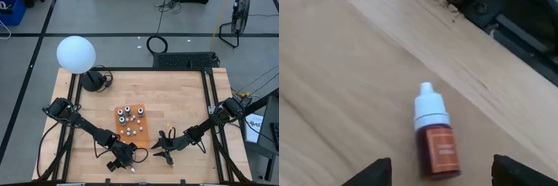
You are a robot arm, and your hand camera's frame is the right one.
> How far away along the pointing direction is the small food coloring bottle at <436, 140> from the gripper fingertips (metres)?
Something like 0.012 m.
